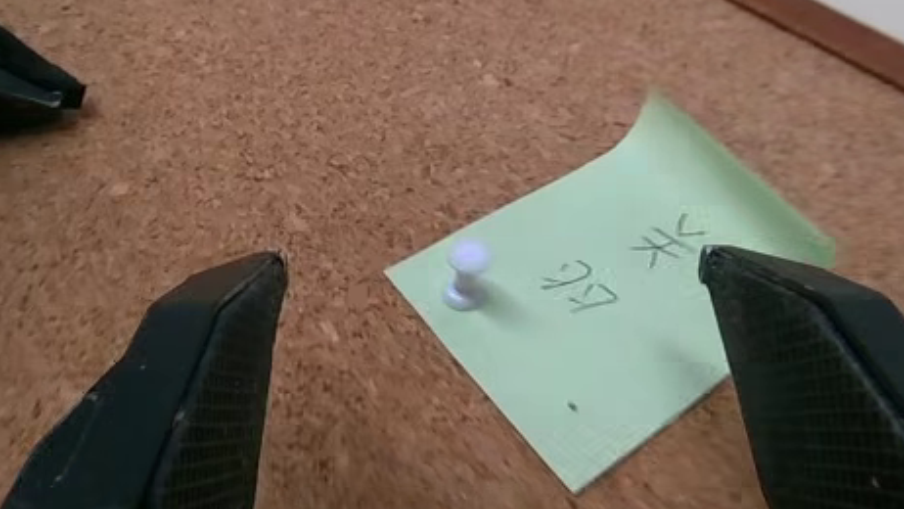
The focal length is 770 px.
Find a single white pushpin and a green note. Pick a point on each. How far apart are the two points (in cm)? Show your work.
Single white pushpin: at (466, 271), depth ≈ 12.7 cm
Green note: at (615, 304), depth ≈ 13.6 cm
Offset across the image ≈ 2.8 cm
Depth offset = 13.6 − 12.7 = 0.9 cm
Distance = √(offset across the image² + depth offset²) = √(2.8² + 0.9²) = 2.9 cm
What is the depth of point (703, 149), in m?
0.17
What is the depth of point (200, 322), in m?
0.08
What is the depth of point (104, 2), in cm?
19.3
